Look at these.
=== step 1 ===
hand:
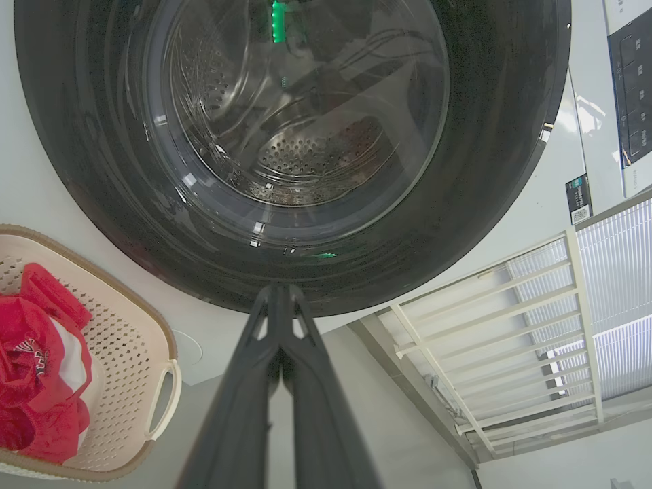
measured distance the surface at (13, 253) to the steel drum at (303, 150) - 391 mm
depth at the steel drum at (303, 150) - 408 mm
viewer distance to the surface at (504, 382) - 2347 mm
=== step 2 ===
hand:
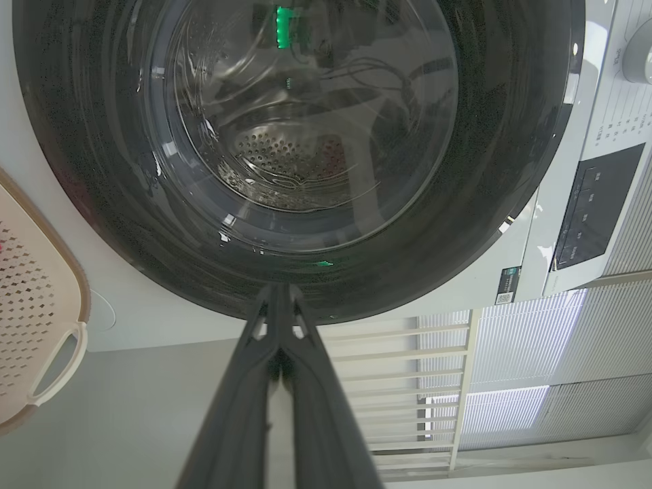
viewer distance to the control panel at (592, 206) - 429 mm
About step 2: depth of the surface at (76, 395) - 531 mm
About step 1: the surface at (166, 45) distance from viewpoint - 324 mm
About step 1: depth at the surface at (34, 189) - 367 mm
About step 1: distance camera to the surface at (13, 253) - 371 mm
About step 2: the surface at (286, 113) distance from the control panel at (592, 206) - 389 mm
